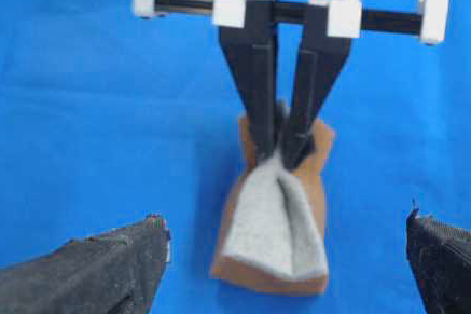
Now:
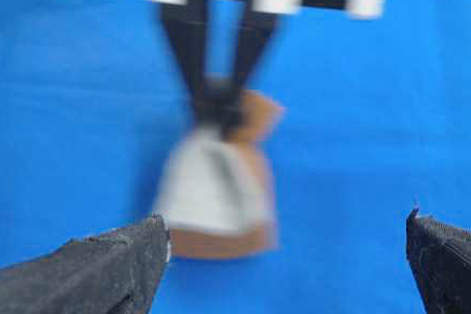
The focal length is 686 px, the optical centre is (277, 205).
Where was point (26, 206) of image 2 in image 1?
[27, 209]
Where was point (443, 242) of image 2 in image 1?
on the gripper
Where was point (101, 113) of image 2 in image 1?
[103, 116]
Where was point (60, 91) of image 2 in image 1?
[61, 93]
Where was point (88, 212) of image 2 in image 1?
[89, 214]
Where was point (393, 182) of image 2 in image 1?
[395, 186]
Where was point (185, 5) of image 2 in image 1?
moved
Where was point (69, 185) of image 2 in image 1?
[70, 187]
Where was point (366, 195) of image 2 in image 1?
[368, 199]
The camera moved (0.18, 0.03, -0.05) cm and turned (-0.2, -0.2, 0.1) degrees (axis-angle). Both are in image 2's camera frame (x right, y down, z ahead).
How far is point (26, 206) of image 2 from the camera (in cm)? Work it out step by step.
Same point in image 1: (27, 209)
Lens distortion: small
Without the rotation = (27, 209) rotated by (0.2, 0.2, -0.1) degrees = (30, 207)
Shift in x = 30 − 26 = 4 px, too small to triangulate
Depth ≈ 36.1 cm
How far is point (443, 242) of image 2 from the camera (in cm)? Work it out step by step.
Same point in image 1: it moves with the camera, so can't triangulate
Depth ≈ 13.7 cm
